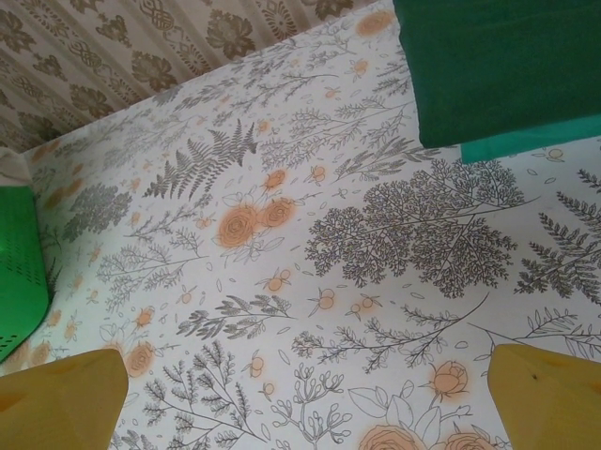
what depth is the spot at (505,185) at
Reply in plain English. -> Looking through the camera, the spot at (505,185) is about 243 mm away.
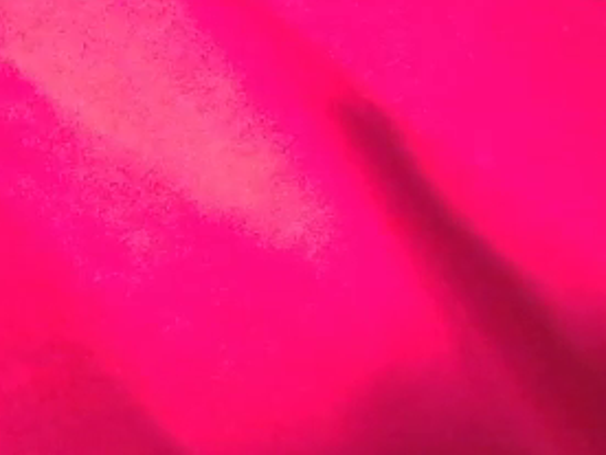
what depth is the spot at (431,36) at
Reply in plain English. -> Looking through the camera, the spot at (431,36) is about 93 mm away.
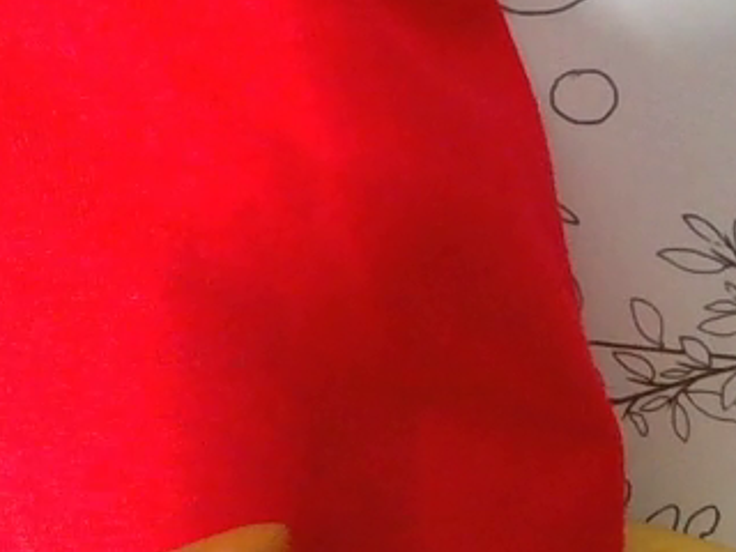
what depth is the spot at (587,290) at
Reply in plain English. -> Looking through the camera, the spot at (587,290) is about 89 mm away.
